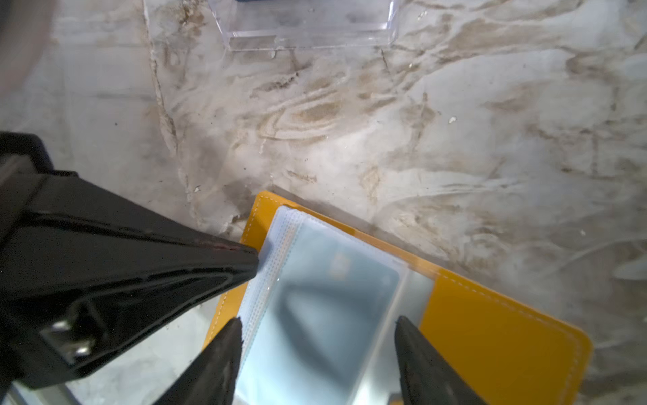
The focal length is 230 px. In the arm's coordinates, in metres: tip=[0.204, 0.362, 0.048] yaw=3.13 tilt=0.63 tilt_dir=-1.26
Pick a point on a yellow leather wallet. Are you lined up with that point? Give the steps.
Yellow leather wallet: at (520, 355)
Spot straight below the gripper: (324, 315)
Error right in the picture ≈ 0.084 m
Error up in the picture ≈ -0.011 m
Picture right, in the arm's axes = (cos(yaw), sin(yaw)) = (cos(3.13), sin(3.13)) = (-1.000, 0.012)
Picture up, in the arm's axes = (-sin(yaw), cos(yaw)) = (-0.012, -1.000)
Move = error right × picture right + error up × picture up = 0.084 × (-1.000, 0.012) + (-0.011) × (-0.012, -1.000) = (-0.084, 0.012) m
Goal = tip + move = (0.204, 0.362) + (-0.084, 0.012) = (0.120, 0.374) m
Distance to move = √((-0.084)² + 0.012²) = 0.085 m
Lined up (within 0.02 m)? 0.085 ≥ 0.02, so no
